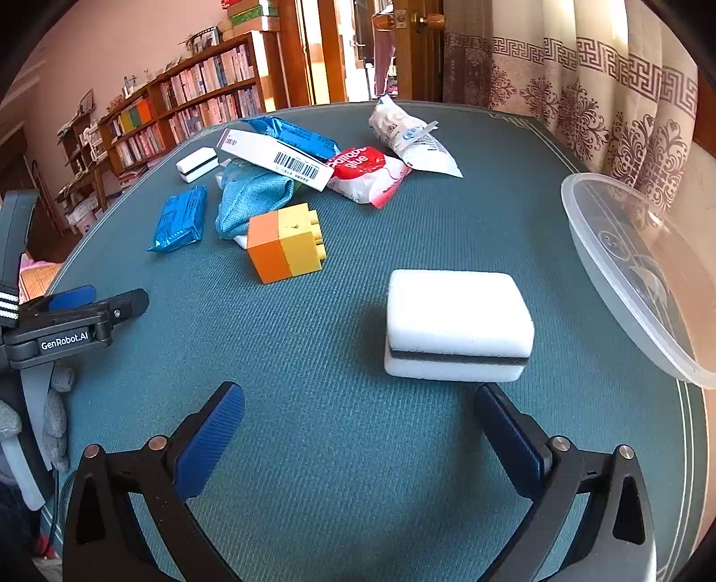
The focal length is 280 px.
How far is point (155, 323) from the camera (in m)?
0.156
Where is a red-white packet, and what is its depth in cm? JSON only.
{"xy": [366, 176], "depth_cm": 19.4}
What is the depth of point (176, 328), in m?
0.152
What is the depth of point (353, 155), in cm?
21.1
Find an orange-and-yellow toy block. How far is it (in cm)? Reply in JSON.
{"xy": [291, 231], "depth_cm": 14.6}
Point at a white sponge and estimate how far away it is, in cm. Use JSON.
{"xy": [463, 326], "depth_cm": 9.3}
